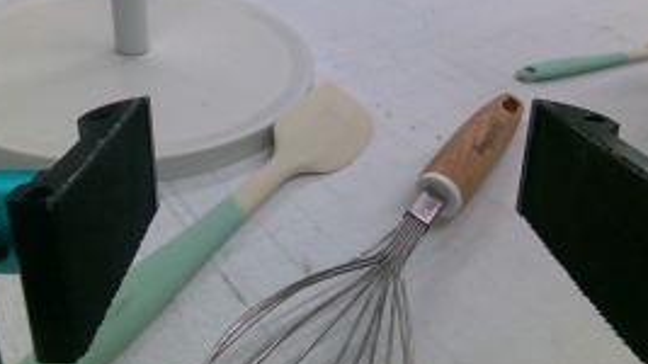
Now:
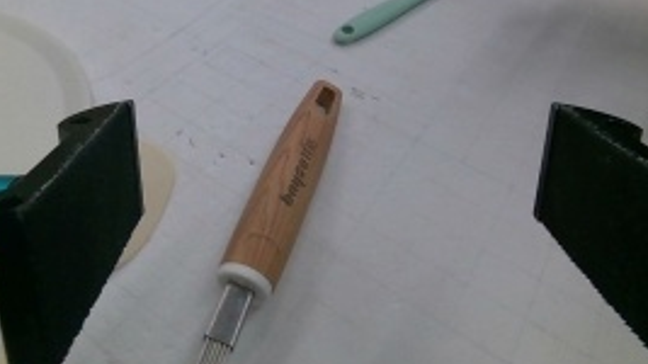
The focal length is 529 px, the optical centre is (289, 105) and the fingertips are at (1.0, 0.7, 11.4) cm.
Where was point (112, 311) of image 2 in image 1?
[318, 199]
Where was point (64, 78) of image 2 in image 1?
[294, 52]
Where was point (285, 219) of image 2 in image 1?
[476, 162]
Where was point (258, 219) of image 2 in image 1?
[455, 152]
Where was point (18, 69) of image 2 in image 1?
[260, 38]
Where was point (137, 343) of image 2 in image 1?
[337, 222]
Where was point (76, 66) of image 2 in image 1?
[305, 47]
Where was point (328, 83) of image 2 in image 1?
[513, 96]
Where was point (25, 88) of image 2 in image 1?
[265, 50]
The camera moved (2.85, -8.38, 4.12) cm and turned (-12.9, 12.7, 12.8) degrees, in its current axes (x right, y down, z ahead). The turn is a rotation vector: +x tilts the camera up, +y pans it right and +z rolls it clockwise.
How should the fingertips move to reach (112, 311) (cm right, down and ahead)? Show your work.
In image 1: (318, 199)
Lens distortion: small
With the camera's turn undone = (318, 199) rotated by (12.9, -12.7, -12.8) degrees = (208, 84)
Disparity in y = 84 - 311 = -227 px
Pixels from centre = 84 - 105 = -21 px
Depth = (focal length * move down - pixels from centre * move ahead) / disparity = (529 * (-8.38) - (-21) * 4.12) / (-227) = (-4433.02 - (-86.52)) / (-227) = -4346.5 / (-227) = 19.1 cm
Right of the camera = (x - centre x) * depth / focal length = (112 - 289) * 19.1 / 529 = -6.4 cm
Down from the camera = (y - centre y) * depth / focal length = (311 - 105) * 19.1 / 529 = 7.4 cm
Offset = (right, down, depth) - fingertips = (-6.4, 7.4, 19.1) - (1.0, 0.7, 11.4) = (-7.4, 6.7, 7.7) cm
Would the fingertips close on that exact spot? no
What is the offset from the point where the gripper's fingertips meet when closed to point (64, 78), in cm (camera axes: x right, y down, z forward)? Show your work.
In image 1: (294, 52)
Lens distortion: small
With the camera's turn undone = (294, 52) rotated by (12.9, -12.7, -12.8) degrees = (146, -62)
Disparity in y = -62 - 78 = -140 px
Pixels from centre = -62 - 105 = -167 px
Depth = (focal length * move down - pixels from centre * move ahead) / disparity = (529 * (-8.38) - (-167) * 4.12) / (-140) = (-4433.02 - (-688.04)) / (-140) = -3744.98 / (-140) = 26.7 cm
Right of the camera = (x - centre x) * depth / focal length = (64 - 289) * 26.7 / 529 = -11.4 cm
Down from the camera = (y - centre y) * depth / focal length = (78 - 105) * 26.7 / 529 = -1.4 cm
Offset = (right, down, depth) - fingertips = (-11.4, -1.4, 26.7) - (1.0, 0.7, 11.4) = (-12.4, -2.1, 15.3) cm
Would the fingertips close on that exact spot? no
